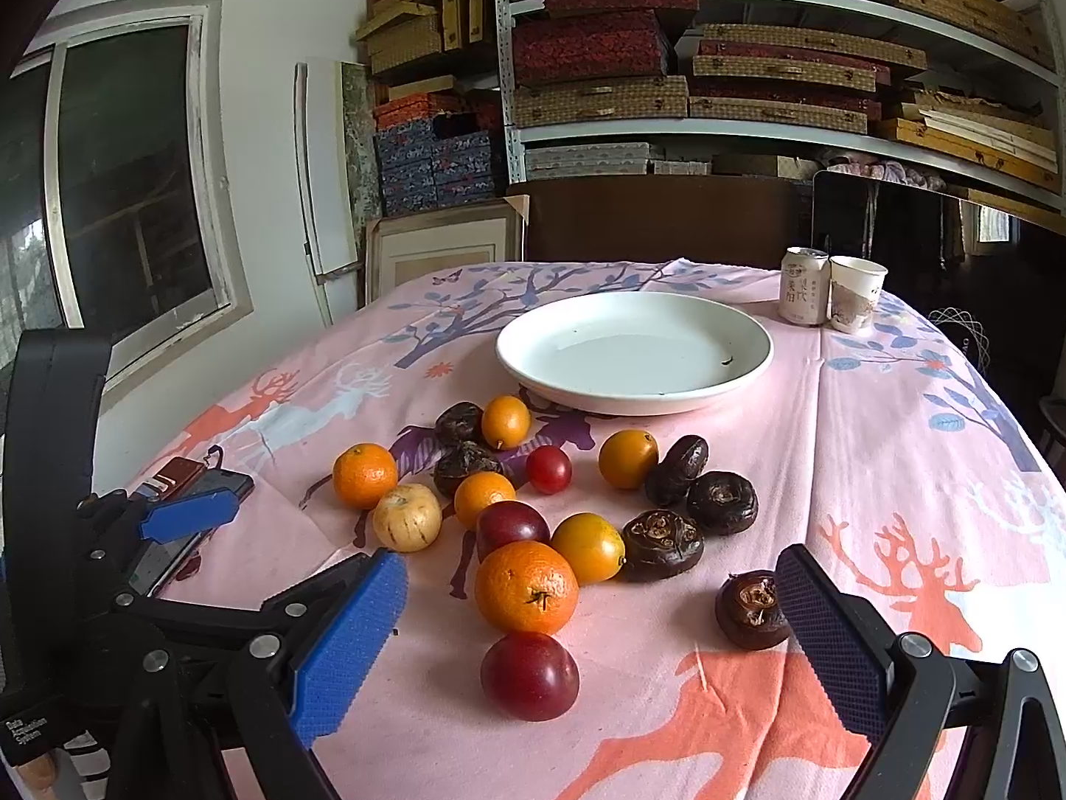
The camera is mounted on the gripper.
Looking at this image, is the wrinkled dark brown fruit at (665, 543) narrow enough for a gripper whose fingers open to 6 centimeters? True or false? True
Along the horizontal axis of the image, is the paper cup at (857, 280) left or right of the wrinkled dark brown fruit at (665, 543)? Right
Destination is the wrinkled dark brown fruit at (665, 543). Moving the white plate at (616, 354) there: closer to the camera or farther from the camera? Closer
